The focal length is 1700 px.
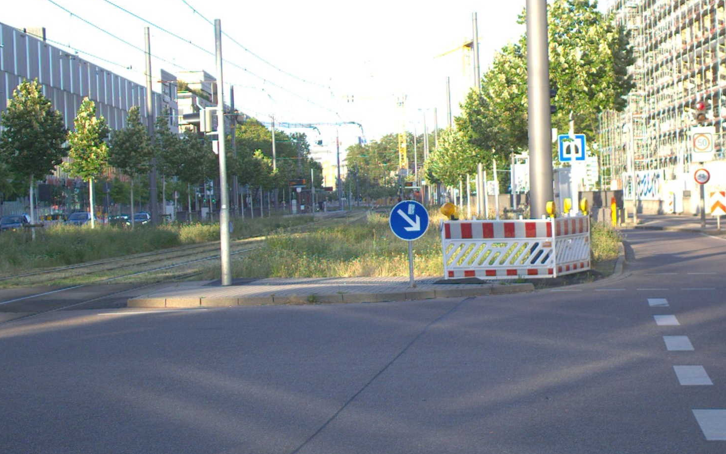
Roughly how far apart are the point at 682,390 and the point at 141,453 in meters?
4.71

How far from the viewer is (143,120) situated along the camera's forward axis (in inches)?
2893

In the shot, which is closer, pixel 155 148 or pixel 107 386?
pixel 107 386

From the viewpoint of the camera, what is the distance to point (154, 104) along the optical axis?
242 feet

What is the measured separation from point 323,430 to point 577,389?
291 centimetres

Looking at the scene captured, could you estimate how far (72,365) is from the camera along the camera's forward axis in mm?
15792

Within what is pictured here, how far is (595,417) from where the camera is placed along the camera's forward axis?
11.5m

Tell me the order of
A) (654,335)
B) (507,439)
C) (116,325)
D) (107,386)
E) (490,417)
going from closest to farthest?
(507,439) < (490,417) < (107,386) < (654,335) < (116,325)

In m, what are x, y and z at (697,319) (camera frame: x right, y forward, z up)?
(3.90, 19.82, -1.08)

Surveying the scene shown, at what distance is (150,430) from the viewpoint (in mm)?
11179

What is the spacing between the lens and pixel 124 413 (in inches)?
477

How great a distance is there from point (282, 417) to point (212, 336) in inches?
283

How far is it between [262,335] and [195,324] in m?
1.79

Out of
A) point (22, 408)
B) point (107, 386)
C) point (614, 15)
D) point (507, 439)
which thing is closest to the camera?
point (507, 439)

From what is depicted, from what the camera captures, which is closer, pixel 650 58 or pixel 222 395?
pixel 222 395

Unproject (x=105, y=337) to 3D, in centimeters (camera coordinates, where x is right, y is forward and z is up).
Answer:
(-288, 1900, -122)

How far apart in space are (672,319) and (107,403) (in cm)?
915

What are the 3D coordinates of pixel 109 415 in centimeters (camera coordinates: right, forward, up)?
(-180, 1203, -132)

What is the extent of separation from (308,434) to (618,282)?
57.6 ft

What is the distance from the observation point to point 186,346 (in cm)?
1755

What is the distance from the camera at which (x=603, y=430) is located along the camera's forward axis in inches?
431

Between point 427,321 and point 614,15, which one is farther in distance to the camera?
point 614,15

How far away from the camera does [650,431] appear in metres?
10.9
